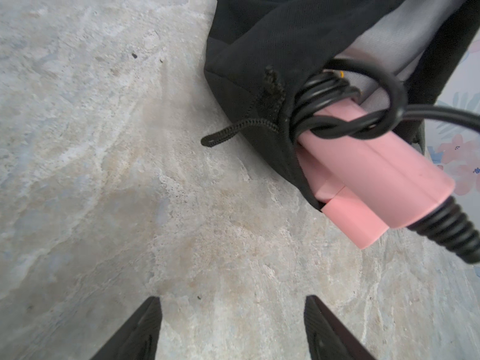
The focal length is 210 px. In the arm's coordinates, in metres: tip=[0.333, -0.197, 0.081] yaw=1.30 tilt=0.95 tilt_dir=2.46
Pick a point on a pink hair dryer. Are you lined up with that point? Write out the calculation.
Pink hair dryer: pixel (389, 178)
Where the gripper would land if lowered vertically: (188, 293)
Error right in the picture ≈ 0.062 m
Error up in the picture ≈ 0.054 m
Picture right, in the arm's axes = (cos(yaw), sin(yaw)) = (cos(1.30), sin(1.30)) = (0.267, 0.964)
Picture up, in the arm's axes = (-sin(yaw), cos(yaw)) = (-0.964, 0.267)
Move = error right × picture right + error up × picture up = 0.062 × (0.267, 0.964) + 0.054 × (-0.964, 0.267) = (-0.036, 0.074) m
New position = tip + move = (0.333, -0.197) + (-0.036, 0.074) = (0.297, -0.123) m
Length of the move = √((-0.036)² + 0.074²) = 0.082 m
Lined up (within 0.02 m)? 0.082 ≥ 0.02, so no
